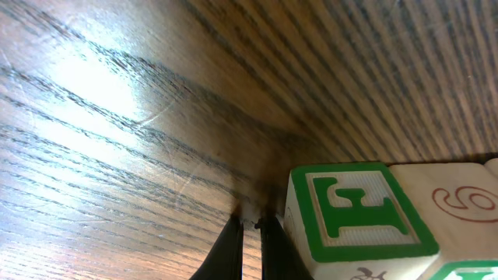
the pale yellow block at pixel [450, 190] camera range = 7cm.
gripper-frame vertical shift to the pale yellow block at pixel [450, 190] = 3cm up.
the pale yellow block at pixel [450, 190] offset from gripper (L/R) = 6cm right.
